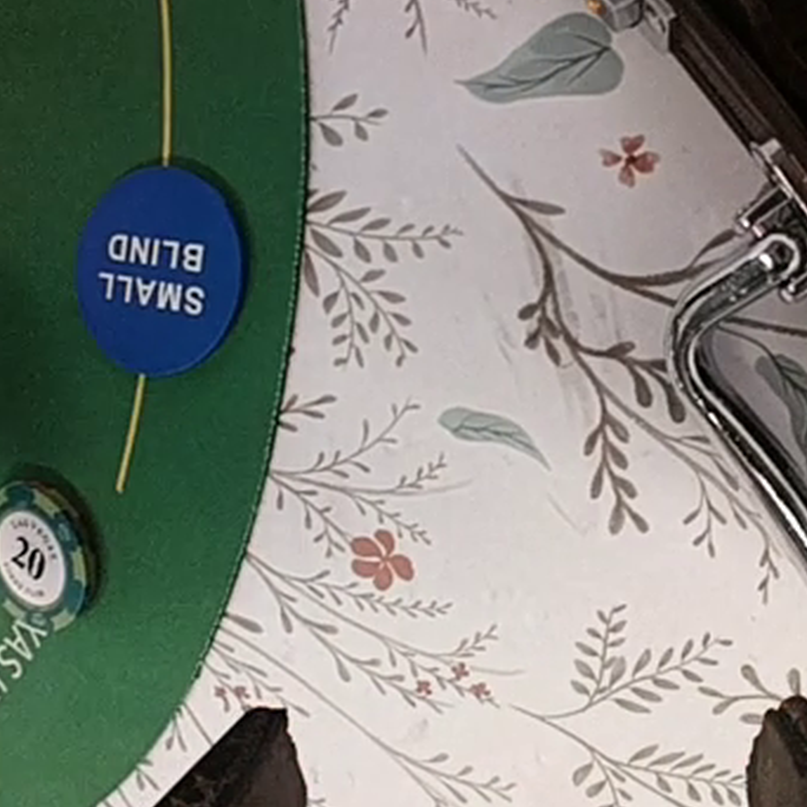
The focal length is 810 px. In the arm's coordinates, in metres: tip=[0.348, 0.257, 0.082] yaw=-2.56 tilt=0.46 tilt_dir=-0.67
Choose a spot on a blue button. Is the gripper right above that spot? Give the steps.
Blue button: at (159, 256)
Spot straight below the gripper: (578, 578)
Offset right in the image ≈ -0.093 m
Offset up in the image ≈ 0.072 m
Image right, in the arm's axes = (cos(yaw), sin(yaw)) = (cos(-2.56), sin(-2.56)) = (-0.836, -0.549)
Image up, in the arm's axes = (-sin(yaw), cos(yaw)) = (0.549, -0.836)
Move = offset right × image right + offset up × image up = -0.093 × (-0.836, -0.549) + 0.072 × (0.549, -0.836) = (0.117, -0.009) m
Target = tip + move = (0.348, 0.257) + (0.117, -0.009) = (0.465, 0.248) m
Length of the move = √(0.117² + (-0.009)²) = 0.117 m
Lined up (within 0.02 m)? 0.117 ≥ 0.02, so no
